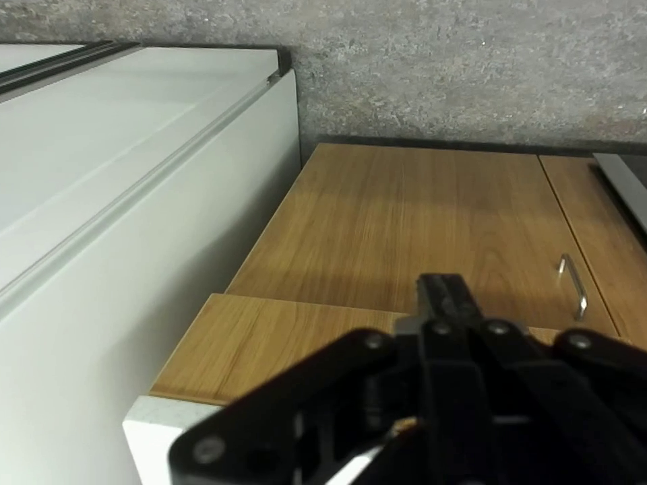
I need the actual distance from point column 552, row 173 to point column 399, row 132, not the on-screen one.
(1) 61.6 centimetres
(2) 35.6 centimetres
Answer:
2
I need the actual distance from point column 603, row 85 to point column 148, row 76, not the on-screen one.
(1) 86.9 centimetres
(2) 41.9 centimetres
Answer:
1
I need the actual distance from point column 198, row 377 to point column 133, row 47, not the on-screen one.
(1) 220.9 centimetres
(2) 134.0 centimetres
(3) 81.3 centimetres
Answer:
3
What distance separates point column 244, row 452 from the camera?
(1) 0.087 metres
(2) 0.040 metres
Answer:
1
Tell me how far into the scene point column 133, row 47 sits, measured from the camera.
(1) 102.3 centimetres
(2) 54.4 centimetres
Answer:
1
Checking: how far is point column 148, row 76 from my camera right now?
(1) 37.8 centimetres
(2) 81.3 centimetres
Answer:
2
